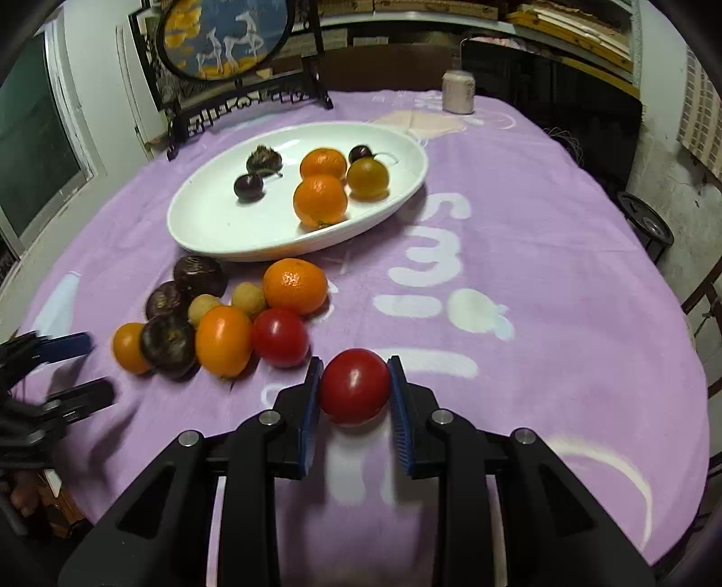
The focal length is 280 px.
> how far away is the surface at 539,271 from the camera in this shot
16.9 centimeters
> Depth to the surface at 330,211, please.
18.9 centimeters
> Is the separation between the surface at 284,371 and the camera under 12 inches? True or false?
true
